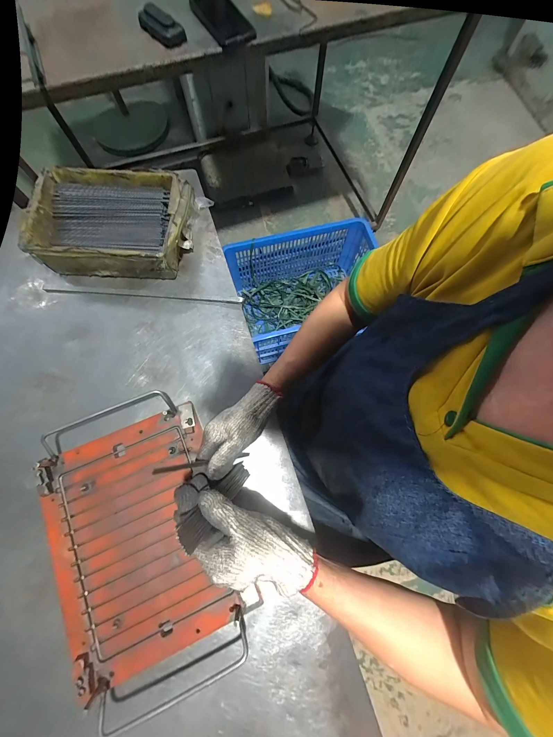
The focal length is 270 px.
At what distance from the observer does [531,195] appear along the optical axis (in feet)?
0.569

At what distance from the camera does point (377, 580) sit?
30.1 centimetres

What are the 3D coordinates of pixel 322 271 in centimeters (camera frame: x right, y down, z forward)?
(22.2, -46.7, 129.3)

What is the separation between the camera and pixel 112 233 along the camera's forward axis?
1.642 feet

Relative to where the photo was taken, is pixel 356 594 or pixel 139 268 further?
pixel 139 268

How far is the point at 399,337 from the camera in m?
0.257

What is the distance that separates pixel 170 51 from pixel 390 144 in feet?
4.879

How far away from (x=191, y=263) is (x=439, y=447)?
50.9 centimetres

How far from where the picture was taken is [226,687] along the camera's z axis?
351 millimetres

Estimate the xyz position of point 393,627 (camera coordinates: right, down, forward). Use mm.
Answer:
(115, 256, 266)

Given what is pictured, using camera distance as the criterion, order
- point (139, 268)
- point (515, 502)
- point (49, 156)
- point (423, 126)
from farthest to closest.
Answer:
point (49, 156) > point (423, 126) > point (139, 268) > point (515, 502)

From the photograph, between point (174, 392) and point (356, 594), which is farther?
point (174, 392)

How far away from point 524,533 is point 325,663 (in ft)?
1.201

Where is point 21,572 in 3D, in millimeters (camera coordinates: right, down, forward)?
(-359, 287, 379)

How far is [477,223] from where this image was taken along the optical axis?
20.2cm

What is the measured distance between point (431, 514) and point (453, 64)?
0.988 m

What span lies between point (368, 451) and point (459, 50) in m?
0.967

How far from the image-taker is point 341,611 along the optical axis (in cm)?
26.8

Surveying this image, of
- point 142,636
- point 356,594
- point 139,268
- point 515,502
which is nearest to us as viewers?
point 515,502

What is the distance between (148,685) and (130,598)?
106 millimetres

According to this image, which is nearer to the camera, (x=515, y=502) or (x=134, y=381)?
(x=515, y=502)

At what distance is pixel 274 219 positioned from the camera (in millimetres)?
1452

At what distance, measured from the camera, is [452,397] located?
0.206 metres
